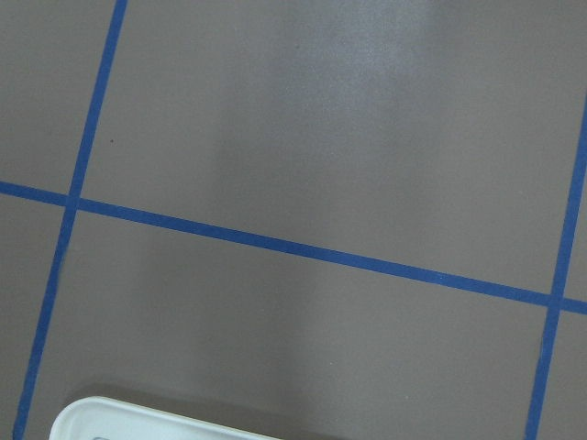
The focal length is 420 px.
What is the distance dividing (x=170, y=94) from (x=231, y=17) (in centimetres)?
8.4

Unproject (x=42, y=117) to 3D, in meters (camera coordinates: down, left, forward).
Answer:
(-0.086, 0.213, 0.358)

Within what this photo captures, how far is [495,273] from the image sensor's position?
343 mm

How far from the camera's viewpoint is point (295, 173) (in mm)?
351

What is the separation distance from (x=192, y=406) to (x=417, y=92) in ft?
1.04

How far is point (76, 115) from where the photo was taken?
0.36 m

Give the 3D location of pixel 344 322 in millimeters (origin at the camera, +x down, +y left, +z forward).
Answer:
(84, -41, 344)

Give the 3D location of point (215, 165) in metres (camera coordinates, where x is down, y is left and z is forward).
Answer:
(-0.044, 0.066, 0.353)

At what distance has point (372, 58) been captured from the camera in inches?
13.91

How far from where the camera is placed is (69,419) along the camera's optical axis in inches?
13.31

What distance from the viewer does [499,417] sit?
0.34 m

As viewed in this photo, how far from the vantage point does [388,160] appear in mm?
349

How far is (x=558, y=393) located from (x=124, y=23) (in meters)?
0.47

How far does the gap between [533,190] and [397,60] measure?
6.08 inches

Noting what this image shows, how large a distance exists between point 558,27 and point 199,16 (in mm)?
300

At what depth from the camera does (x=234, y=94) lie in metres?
0.35

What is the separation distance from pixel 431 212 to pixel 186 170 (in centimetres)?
20.5

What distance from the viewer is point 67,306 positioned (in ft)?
1.15
